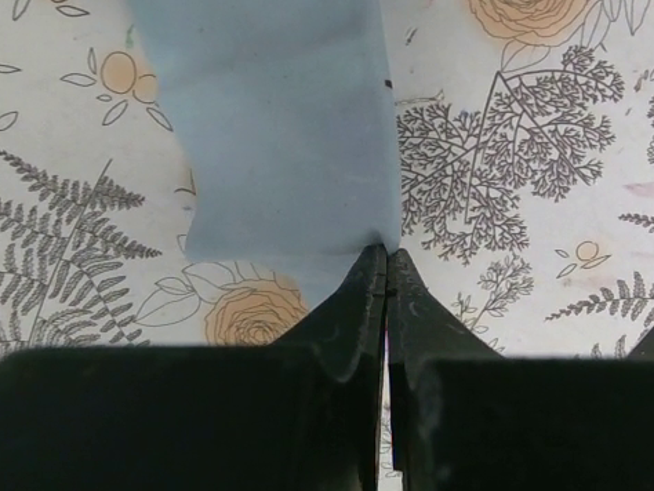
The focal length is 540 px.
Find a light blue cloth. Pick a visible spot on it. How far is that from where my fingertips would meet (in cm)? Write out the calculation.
Where the fingertips would meet: at (385, 259), depth ≈ 14.9 cm
Light blue cloth: at (262, 39), depth ≈ 14.7 cm
Forward = object depth − fingertip depth = 14.7 − 14.9 = -0.2 cm
Right of the fingertips ≈ -3.4 cm
Down from the fingertips ≈ -6.1 cm
Distance = √(forward² + right² + down²) = √((-0.2)² + (-3.4)² + (-6.1)²) = 7.0 cm
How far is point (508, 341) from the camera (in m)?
0.191
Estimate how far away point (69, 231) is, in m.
0.180
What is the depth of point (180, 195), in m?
0.177
